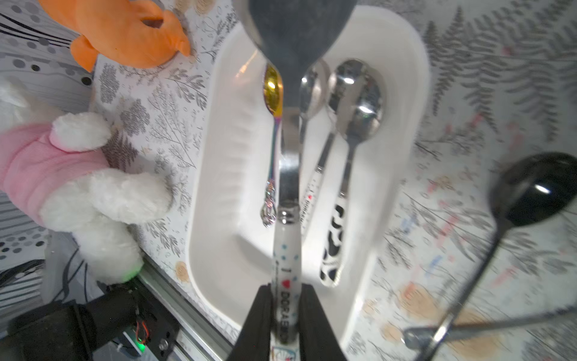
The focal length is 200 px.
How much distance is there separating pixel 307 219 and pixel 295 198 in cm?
14.2

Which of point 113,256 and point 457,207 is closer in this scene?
point 457,207

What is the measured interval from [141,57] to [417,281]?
391mm

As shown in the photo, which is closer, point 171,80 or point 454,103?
point 454,103

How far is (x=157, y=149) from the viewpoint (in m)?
0.31

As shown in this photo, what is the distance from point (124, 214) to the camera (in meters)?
0.26

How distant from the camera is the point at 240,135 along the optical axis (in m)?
0.22

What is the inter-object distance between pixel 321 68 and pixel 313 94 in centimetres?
2.4

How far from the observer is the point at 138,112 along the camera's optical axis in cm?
32.1

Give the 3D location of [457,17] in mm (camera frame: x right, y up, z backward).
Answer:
(134, 118, -157)

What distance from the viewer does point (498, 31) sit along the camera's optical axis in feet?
0.49

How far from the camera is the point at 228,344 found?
0.903ft

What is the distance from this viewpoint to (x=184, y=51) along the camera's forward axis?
261 mm

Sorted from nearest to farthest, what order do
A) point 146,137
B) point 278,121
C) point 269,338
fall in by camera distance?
point 269,338
point 278,121
point 146,137

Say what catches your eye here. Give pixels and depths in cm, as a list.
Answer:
- storage box [228,200]: 23.2 cm

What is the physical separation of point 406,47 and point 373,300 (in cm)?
19.7

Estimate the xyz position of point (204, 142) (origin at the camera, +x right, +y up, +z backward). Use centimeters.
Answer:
(-7.4, 3.2, -18.5)

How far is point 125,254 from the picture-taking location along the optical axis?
31.2cm
